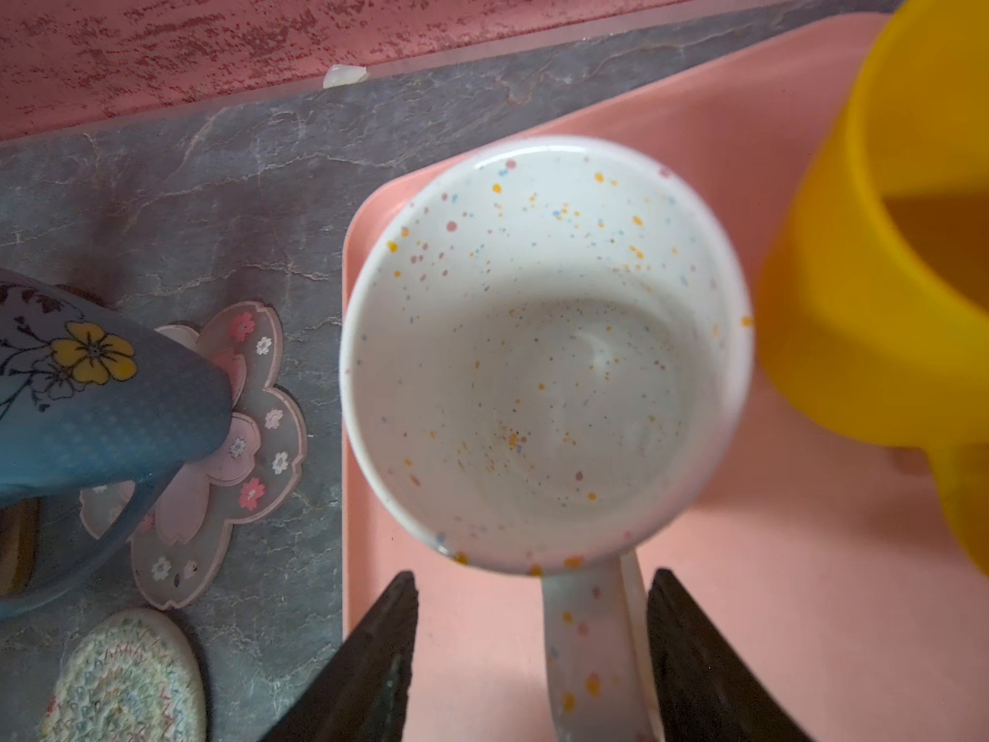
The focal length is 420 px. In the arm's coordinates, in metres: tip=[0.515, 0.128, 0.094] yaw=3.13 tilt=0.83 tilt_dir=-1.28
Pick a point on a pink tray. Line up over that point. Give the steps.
Pink tray: pixel (814, 554)
Going straight down, the gripper lands at: (580, 559)
Gap right in the image ≈ 0.080 m
Gap up in the image ≈ 0.003 m
Image right, in the arm's axes = (cos(yaw), sin(yaw)) = (cos(3.13), sin(3.13)) = (-1.000, 0.012)
Image up, in the arm's axes = (-sin(yaw), cos(yaw)) = (-0.012, -1.000)
Move = gap right * image right + gap up * image up = 0.080 * (-1.000, 0.012) + 0.003 * (-0.012, -1.000) = (-0.080, -0.002) m
Target = tip + move = (0.515, 0.128) + (-0.080, -0.002) = (0.435, 0.126) m
Length of the move = sqrt((-0.080)^2 + (-0.002)^2) = 0.080 m
Lined up before the move (within 0.02 m)? 0.080 >= 0.02, so no
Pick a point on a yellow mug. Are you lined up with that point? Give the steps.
Yellow mug: pixel (942, 287)
Going straight down, the gripper lands at: (580, 559)
Gap right in the image ≈ 0.077 m
Gap up in the image ≈ 0.048 m
Image right, in the arm's axes = (cos(yaw), sin(yaw)) = (cos(3.13), sin(3.13)) = (-1.000, 0.012)
Image up, in the arm's axes = (-sin(yaw), cos(yaw)) = (-0.012, -1.000)
Move = gap right * image right + gap up * image up = 0.077 * (-1.000, 0.012) + 0.048 * (-0.012, -1.000) = (-0.078, -0.047) m
Target = tip + move = (0.515, 0.128) + (-0.078, -0.047) = (0.437, 0.081) m
Length of the move = sqrt((-0.078)^2 + (-0.047)^2) = 0.091 m
Lined up (within 0.02 m)? 0.091 >= 0.02, so no
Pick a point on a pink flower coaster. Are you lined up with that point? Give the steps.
Pink flower coaster: pixel (225, 490)
Going straight down, the gripper lands at: (580, 559)
Gap right in the image ≈ -0.185 m
Gap up in the image ≈ 0.026 m
Image right, in the arm's axes = (cos(yaw), sin(yaw)) = (cos(3.13), sin(3.13)) = (-1.000, 0.012)
Image up, in the arm's axes = (-sin(yaw), cos(yaw)) = (-0.012, -1.000)
Move = gap right * image right + gap up * image up = -0.185 * (-1.000, 0.012) + 0.026 * (-0.012, -1.000) = (0.185, -0.028) m
Target = tip + move = (0.515, 0.128) + (0.185, -0.028) = (0.700, 0.100) m
Length of the move = sqrt(0.185^2 + (-0.028)^2) = 0.187 m
Lined up (within 0.02 m)? 0.187 >= 0.02, so no
